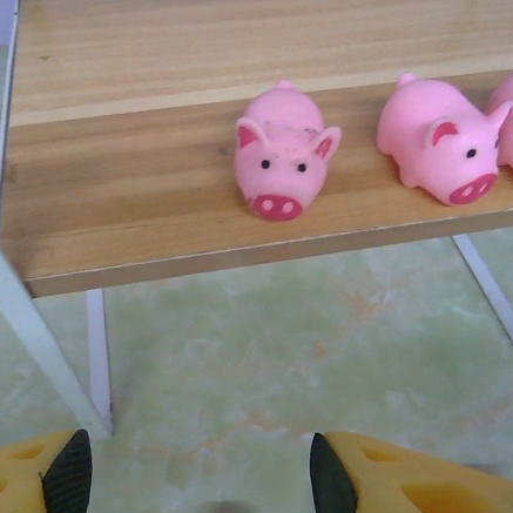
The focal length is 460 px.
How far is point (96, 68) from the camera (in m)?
0.212
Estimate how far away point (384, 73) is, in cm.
20.6
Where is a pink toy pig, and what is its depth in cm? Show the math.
Location: (287, 147)
Edge pixels: (242, 192), (320, 114)
Apparent span = √((320 - 242)² + (192 - 114)²) = 110 px
Actual span ≈ 3.7 cm
Distance = focal length · actual span / apparent span = 460 · 3.7 / 110 = 15.5 cm
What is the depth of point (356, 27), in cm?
22.9
